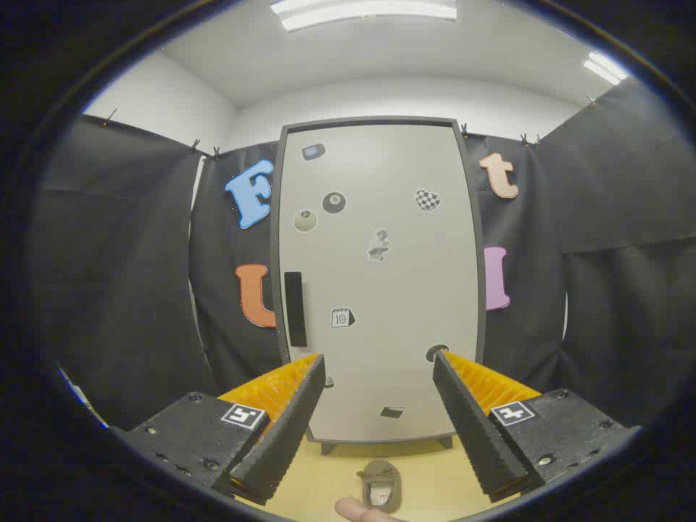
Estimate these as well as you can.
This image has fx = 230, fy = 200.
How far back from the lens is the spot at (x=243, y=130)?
64.1in.
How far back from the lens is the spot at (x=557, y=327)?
30.4in.
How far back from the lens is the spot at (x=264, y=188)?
44.3in.
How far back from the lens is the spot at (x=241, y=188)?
45.4in.
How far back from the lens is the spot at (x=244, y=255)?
44.4in.
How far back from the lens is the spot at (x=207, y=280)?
44.0in.
